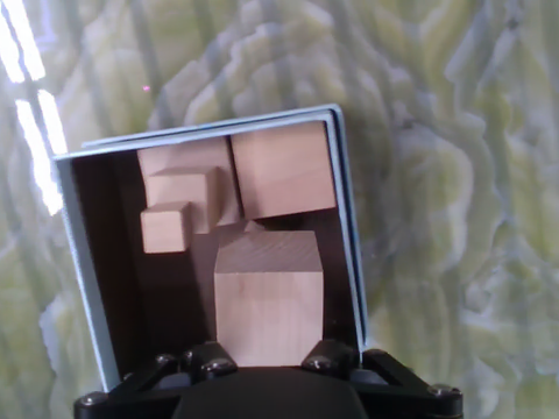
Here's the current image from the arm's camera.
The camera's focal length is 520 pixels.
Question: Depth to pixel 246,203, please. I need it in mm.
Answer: Depth: 287 mm.

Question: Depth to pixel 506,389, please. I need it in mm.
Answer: Depth: 365 mm.

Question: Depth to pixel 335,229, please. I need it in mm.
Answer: Depth: 333 mm.

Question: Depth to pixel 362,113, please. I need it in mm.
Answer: Depth: 328 mm.

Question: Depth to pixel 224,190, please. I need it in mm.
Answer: Depth: 283 mm.

